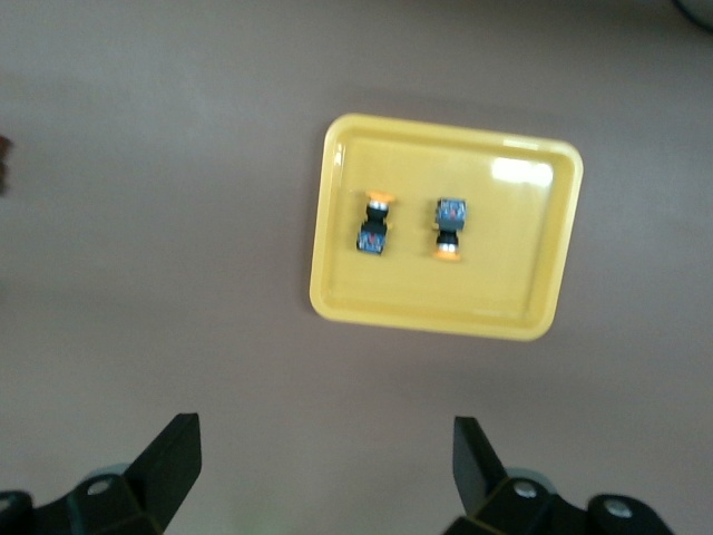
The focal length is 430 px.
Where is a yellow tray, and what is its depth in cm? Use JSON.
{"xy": [518, 183], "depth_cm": 57.8}
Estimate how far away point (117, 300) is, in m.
0.594
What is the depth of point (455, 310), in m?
0.608
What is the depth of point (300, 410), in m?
0.627
